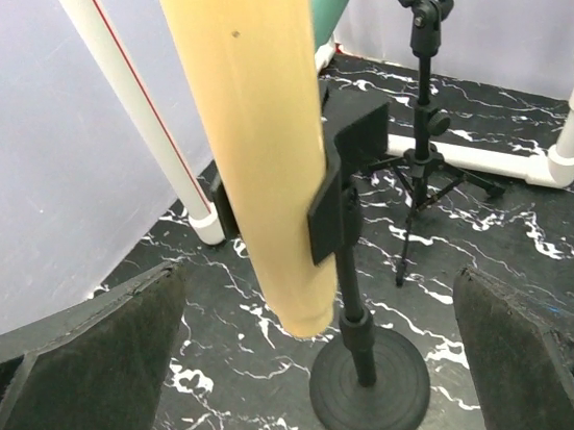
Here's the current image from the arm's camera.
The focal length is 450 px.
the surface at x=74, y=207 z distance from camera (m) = 0.502
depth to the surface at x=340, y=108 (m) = 0.173
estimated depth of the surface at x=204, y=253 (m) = 0.548
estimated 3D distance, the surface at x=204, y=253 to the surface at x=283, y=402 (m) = 0.205
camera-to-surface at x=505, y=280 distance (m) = 0.441
